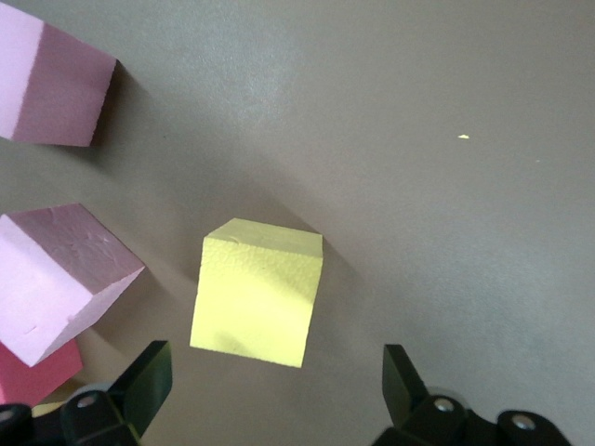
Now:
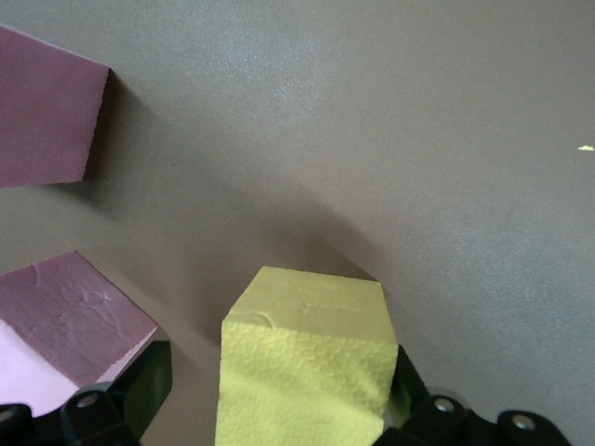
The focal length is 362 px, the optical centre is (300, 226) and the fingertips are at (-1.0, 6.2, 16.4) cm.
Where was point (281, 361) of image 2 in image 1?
[243, 268]
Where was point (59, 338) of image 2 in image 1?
[73, 259]
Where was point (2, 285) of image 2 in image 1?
[30, 218]
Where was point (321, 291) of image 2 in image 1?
[276, 233]
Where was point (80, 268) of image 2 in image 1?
[84, 215]
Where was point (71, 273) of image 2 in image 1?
[77, 218]
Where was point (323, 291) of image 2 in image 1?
[277, 233]
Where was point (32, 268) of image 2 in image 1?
[49, 210]
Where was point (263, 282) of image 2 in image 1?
[234, 224]
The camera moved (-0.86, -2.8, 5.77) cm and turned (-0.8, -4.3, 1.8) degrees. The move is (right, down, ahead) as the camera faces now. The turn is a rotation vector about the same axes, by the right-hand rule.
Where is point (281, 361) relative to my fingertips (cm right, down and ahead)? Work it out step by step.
In image 1: (243, 268)
Lens distortion: small
With the camera's turn undone = (243, 268) rotated by (0.8, 4.3, -1.8) degrees = (272, 264)
Shift in y = 264 − 361 = -97 px
Pixels from centre = 264 − 226 = 38 px
Depth = (focal length × move down − pixels from centre × move ahead) ÷ shift = (362 × (-2.8) − 38 × 5.77) ÷ (-97) = (-1013.6 − 219.26) ÷ (-97) = -1232.86 ÷ (-97) = 12.7 cm
Right of the camera = (x − centre x) × depth ÷ focal length = (281 − 300) × 12.7 ÷ 362 = -0.7 cm
Down from the camera = (y − centre y) × depth ÷ focal length = (361 − 226) × 12.7 ÷ 362 = 4.7 cm
From the fingertips = (right, down, depth) − fingertips = (-0.7, 4.7, 12.7) − (-1.0, 6.2, 16.4) = (0.3, -1.5, -3.7) cm
Would closing now pinch that exact spot? maybe
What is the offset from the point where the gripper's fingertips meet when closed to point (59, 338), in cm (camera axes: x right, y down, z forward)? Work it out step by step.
In image 1: (73, 259)
Lens distortion: small
With the camera's turn undone = (73, 259) rotated by (0.8, 4.3, -1.8) degrees = (110, 259)
Shift in y = 259 − 338 = -79 px
Pixels from centre = 259 − 226 = 33 px
Depth = (focal length × move down − pixels from centre × move ahead) ÷ shift = (362 × (-2.8) − 33 × 5.77) ÷ (-79) = (-1013.6 − 190.41) ÷ (-79) = -1204.01 ÷ (-79) = 15.2 cm
Right of the camera ≈ -10.3 cm
Down from the camera ≈ 4.8 cm
From the fingertips = (right, down, depth) − fingertips = (-10.3, 4.8, 15.2) − (-1.0, 6.2, 16.4) = (-9.3, -1.4, -1.2) cm
Would closing now pinch that exact spot? no
